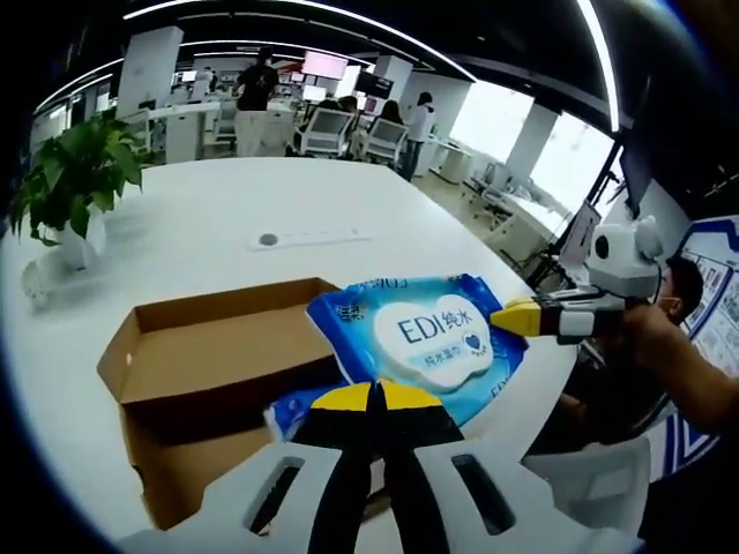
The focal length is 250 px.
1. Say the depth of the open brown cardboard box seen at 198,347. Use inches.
Close to 8.5 inches.
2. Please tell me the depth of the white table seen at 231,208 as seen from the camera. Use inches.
Somewhere near 20.2 inches.
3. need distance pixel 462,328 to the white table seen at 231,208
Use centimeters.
Approximately 58.5 centimeters.
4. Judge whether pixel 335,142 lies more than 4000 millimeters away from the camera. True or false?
False
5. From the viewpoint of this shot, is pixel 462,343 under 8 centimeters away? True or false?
False
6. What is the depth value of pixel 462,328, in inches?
Pixel 462,328 sits about 6.8 inches away.
